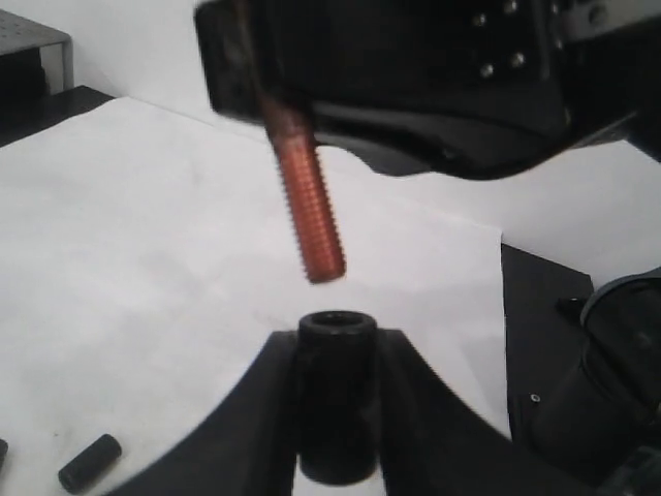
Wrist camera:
Depth reading at the surface at [74, 47]? Tell me briefly.
The camera sees the surface at [74, 47] at a depth of 727 millimeters.
From this vantage point, how far off is the surface at [605, 301]? Tell me briefly.
The surface at [605, 301] has a depth from the camera of 387 millimeters.
What is the distance between the surface at [366, 67] and the surface at [605, 301], measured point to point? Tell me briefly.
From the surface at [366, 67] to the surface at [605, 301] it is 349 millimeters.
What's the distance to the surface at [154, 226] from the camera position? Tell me briefly.
In this image, the depth of the surface at [154, 226] is roughly 524 millimeters.
